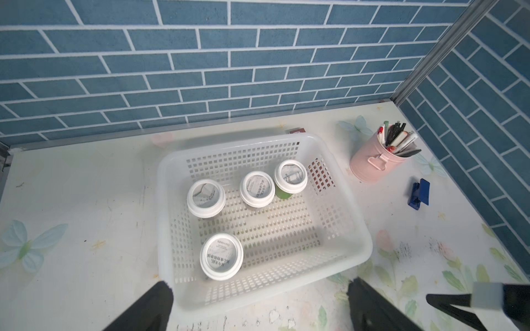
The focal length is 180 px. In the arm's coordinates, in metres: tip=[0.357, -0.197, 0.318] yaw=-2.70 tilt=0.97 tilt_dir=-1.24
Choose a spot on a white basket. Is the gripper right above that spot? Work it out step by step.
White basket: at (344, 183)
Where the gripper would land: (236, 283)
Gap right in the picture ≈ 0.202 m
Gap up in the picture ≈ 0.162 m
Picture right, in the arm's axes = (cos(yaw), sin(yaw)) = (cos(-2.70), sin(-2.70)) = (-0.904, -0.427)
Picture up, in the arm's axes = (-sin(yaw), cos(yaw)) = (0.427, -0.904)
Move = gap right × picture right + gap up × picture up = 0.202 × (-0.904, -0.427) + 0.162 × (0.427, -0.904) = (-0.113, -0.233) m
Target = tip + move = (0.357, -0.197) + (-0.113, -0.233) = (0.244, -0.430) m
Distance to move = √((-0.113)² + (-0.233)²) = 0.259 m
Lined up (within 0.02 m)? 0.259 ≥ 0.02, so no
